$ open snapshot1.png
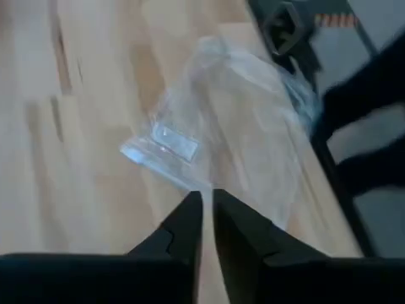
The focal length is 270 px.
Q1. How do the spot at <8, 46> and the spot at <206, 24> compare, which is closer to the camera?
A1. The spot at <8, 46>

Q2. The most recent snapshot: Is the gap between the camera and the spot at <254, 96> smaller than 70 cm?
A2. Yes

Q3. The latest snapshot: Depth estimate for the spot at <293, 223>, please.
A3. 26.9 cm

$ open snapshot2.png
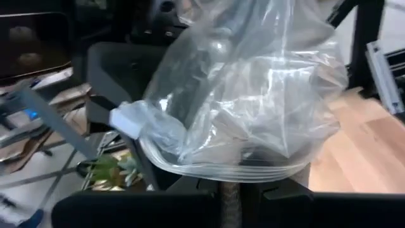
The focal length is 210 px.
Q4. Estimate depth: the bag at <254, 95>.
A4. 9.0 cm

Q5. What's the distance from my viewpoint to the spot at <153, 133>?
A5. 9.8 cm

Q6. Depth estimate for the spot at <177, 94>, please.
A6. 10.1 cm

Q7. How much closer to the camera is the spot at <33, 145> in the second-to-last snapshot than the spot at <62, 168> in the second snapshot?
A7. 169.0 cm

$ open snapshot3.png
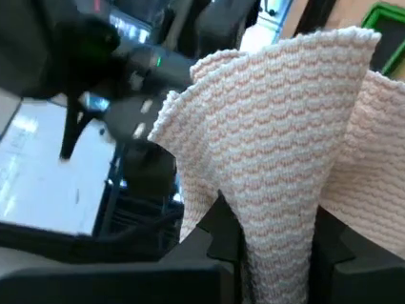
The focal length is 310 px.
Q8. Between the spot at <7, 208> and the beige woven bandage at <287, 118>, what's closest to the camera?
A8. The beige woven bandage at <287, 118>

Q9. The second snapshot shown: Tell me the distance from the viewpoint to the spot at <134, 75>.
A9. 9.9 cm

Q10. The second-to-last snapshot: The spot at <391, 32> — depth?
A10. 165.6 cm

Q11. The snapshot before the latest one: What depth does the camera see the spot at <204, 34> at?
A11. 10.1 cm

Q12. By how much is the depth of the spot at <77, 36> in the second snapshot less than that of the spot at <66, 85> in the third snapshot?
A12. 8.0 cm

